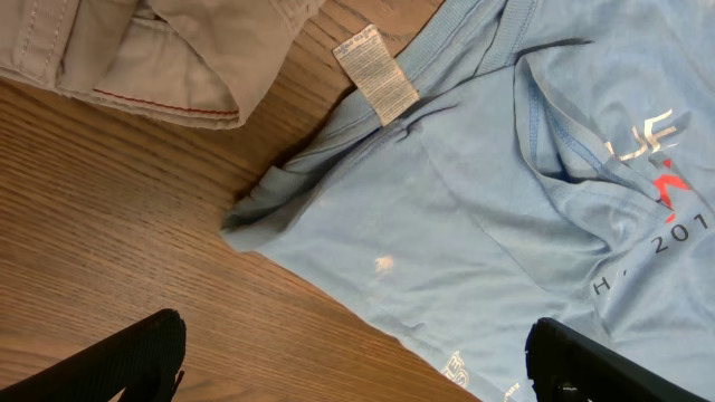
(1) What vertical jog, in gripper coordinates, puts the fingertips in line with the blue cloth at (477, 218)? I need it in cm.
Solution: It's 4.4 cm down.
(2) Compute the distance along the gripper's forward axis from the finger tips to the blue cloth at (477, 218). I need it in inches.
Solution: That'd be 5.6 in.
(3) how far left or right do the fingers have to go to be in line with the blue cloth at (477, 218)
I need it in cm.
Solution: For the blue cloth at (477, 218): 8.0 cm right.
